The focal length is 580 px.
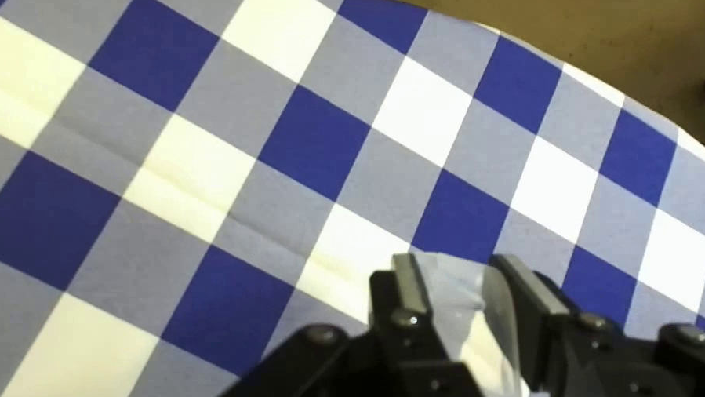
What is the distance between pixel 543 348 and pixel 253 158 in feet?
0.56

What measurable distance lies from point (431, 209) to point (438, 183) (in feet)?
0.05

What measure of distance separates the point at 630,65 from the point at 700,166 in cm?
115.6

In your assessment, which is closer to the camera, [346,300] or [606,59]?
[346,300]

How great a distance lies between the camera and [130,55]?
26.6 cm

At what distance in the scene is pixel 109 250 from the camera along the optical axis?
24.1 centimetres

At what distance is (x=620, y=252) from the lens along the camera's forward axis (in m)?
0.31

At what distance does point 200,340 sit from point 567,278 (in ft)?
0.60

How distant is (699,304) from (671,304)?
0.02 metres

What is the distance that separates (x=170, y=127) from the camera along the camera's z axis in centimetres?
26.2

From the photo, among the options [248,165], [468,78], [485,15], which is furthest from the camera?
[485,15]

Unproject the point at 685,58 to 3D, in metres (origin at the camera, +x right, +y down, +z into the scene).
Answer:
(0.802, -0.336, 1.413)

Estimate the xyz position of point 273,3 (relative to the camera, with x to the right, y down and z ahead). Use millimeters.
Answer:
(-39, -97, 291)

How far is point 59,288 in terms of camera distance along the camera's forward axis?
232 millimetres

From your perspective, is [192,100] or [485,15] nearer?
[192,100]

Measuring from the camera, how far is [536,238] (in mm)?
296

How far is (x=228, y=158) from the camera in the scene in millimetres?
266

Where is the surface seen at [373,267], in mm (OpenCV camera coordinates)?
(10, 33, 270)

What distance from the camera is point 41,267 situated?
0.23 m

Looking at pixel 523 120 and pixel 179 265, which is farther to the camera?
pixel 523 120

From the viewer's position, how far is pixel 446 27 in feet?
1.03

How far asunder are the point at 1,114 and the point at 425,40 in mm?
203

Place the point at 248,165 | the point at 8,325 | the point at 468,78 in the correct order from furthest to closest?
the point at 468,78, the point at 248,165, the point at 8,325
